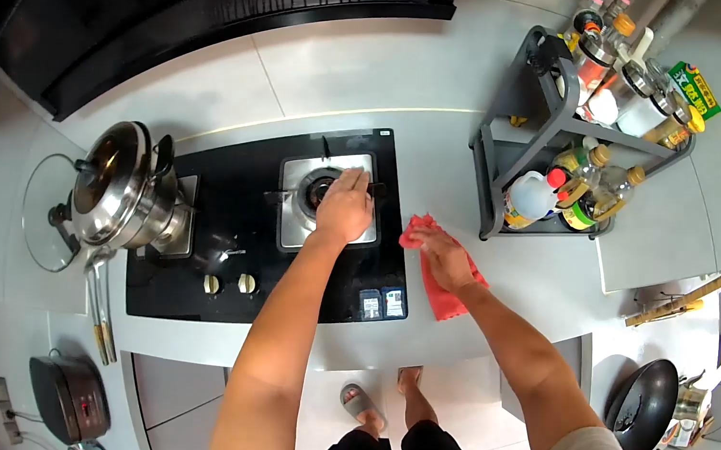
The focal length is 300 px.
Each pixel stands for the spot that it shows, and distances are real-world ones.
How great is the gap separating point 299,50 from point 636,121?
0.60 m

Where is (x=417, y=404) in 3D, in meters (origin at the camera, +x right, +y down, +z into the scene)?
(0.197, 0.661, 0.926)

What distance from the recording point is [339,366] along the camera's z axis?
61.3 cm

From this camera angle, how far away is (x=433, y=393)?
120.7 centimetres

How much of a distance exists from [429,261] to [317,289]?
0.26 m

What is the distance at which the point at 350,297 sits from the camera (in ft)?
1.88

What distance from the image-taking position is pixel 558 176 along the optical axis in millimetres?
394

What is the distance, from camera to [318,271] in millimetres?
384

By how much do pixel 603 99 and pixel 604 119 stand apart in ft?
0.10

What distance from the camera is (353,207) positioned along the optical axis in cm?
47.6

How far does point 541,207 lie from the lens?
0.46m

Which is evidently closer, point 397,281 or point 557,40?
point 557,40

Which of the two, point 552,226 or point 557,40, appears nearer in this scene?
point 557,40

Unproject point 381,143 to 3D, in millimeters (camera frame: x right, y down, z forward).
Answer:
(48, -193, 675)

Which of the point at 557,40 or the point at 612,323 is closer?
the point at 557,40

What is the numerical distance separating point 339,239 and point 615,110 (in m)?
0.48

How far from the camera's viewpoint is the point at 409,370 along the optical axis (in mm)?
1143

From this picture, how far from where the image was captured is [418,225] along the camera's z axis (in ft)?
1.93

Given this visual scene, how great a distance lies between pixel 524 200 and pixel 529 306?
257mm

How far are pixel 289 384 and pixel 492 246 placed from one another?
49.9cm

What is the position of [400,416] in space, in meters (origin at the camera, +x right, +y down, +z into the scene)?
(0.160, 0.860, 1.113)
